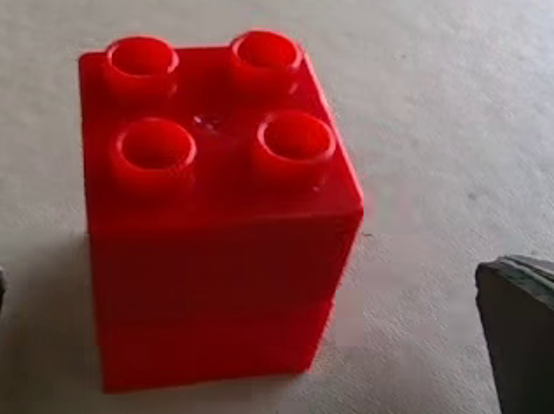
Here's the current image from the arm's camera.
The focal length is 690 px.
**Question:** Determine the length of the red cube.
[a] 5 cm [b] 2 cm
**Answer:** a

**Question:** Guess how far the red cube is from the lens.
[a] 8 cm [b] 12 cm [c] 5 cm
**Answer:** a

**Question:** Width of the red cube please. Roughly is fine.
**Answer:** 3 cm

